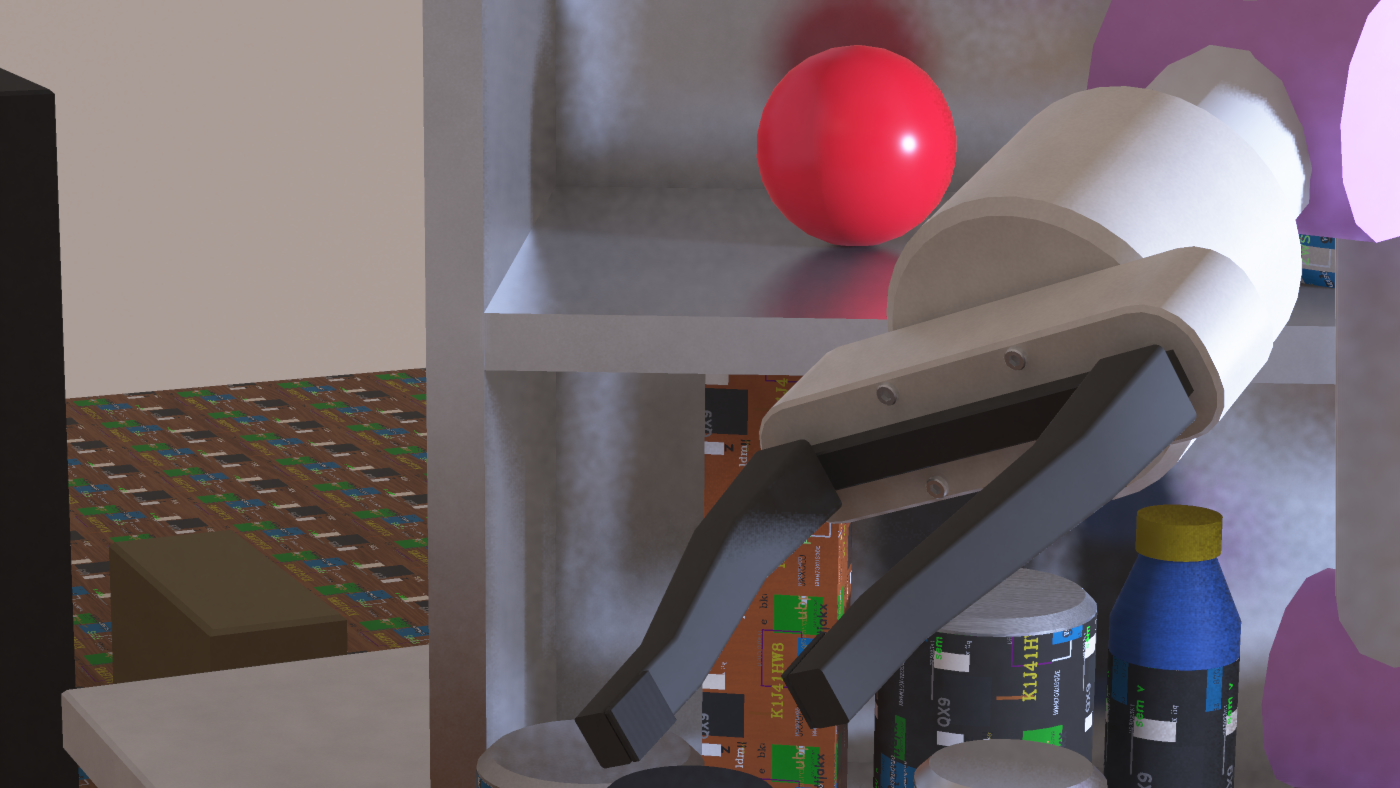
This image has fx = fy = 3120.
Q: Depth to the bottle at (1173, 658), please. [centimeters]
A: I'd say 109 centimeters.
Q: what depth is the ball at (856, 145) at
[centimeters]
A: Estimated at 101 centimeters.
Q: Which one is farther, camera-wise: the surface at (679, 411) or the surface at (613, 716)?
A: the surface at (679, 411)
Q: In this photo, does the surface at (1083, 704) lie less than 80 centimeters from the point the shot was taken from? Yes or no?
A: no
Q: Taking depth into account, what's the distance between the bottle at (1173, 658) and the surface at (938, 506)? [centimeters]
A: That's roughly 14 centimeters.
